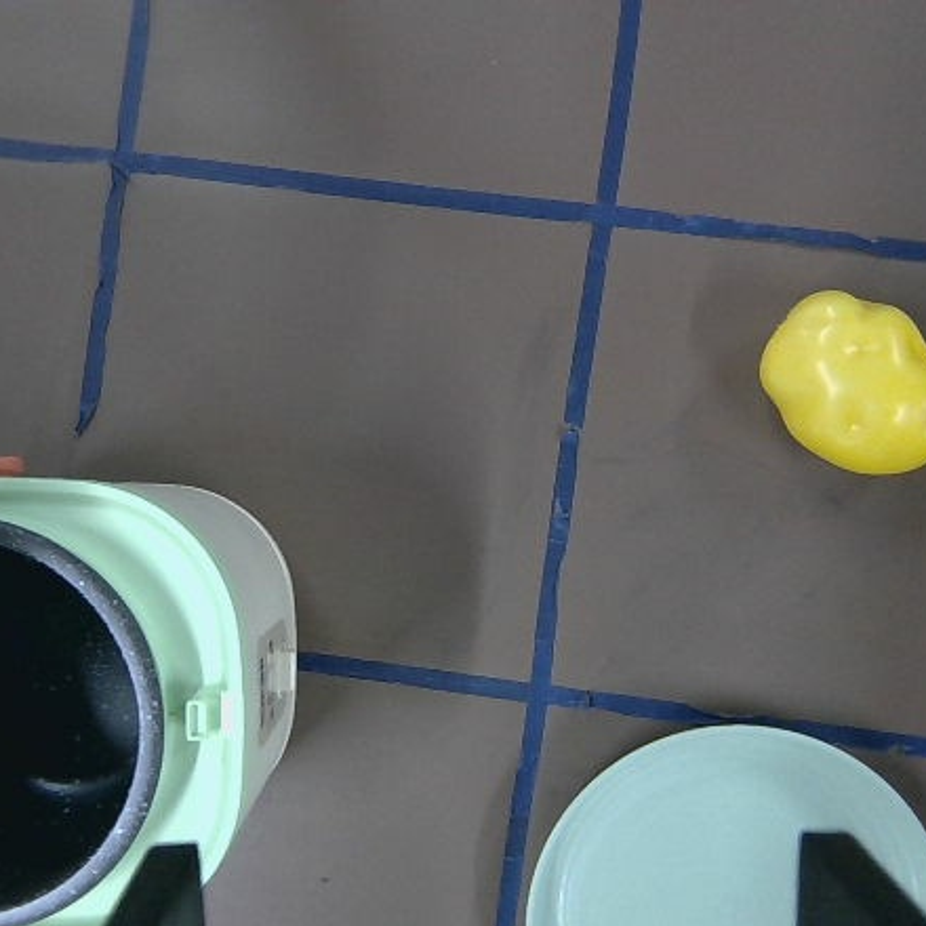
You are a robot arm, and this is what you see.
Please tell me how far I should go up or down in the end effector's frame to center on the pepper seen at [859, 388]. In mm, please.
Up 85 mm
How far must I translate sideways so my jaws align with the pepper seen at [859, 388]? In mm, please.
Right 181 mm
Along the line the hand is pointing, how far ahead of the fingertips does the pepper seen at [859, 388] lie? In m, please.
~0.279 m
